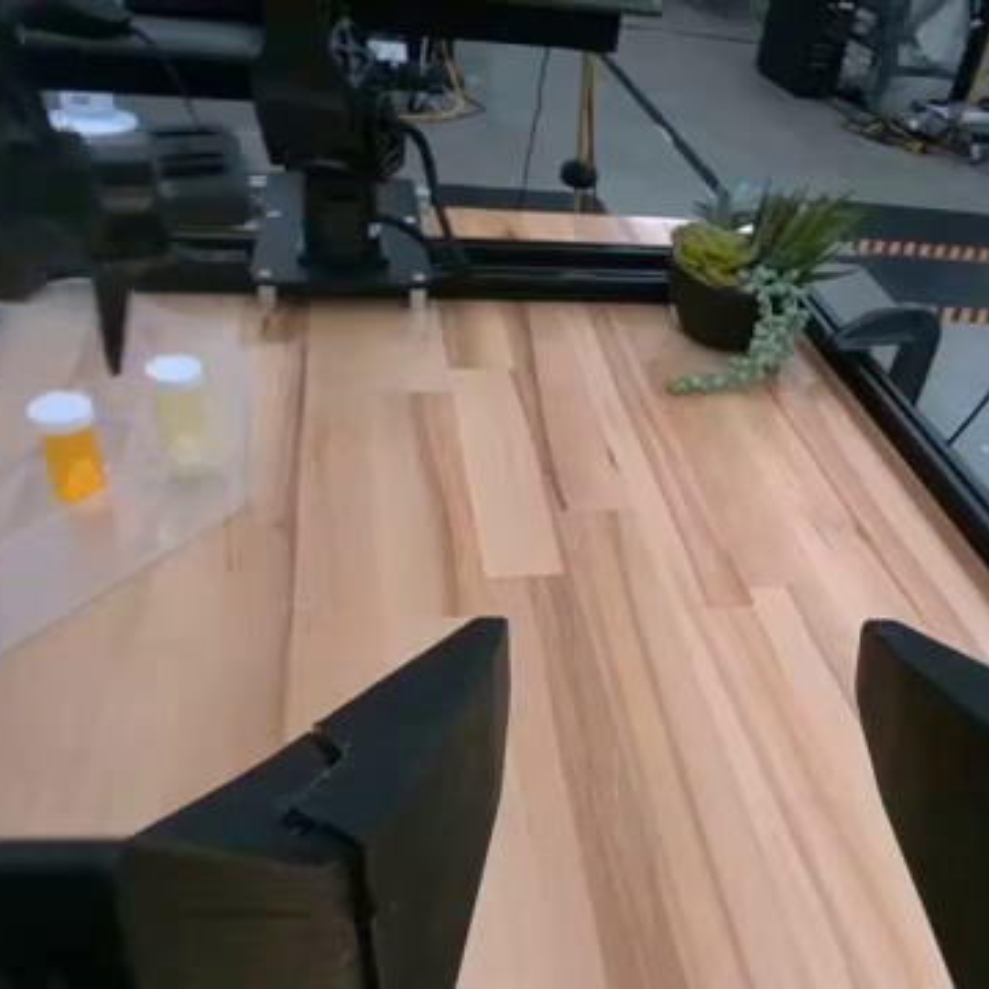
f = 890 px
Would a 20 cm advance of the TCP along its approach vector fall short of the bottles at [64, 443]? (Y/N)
Y
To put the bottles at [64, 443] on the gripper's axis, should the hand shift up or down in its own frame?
down
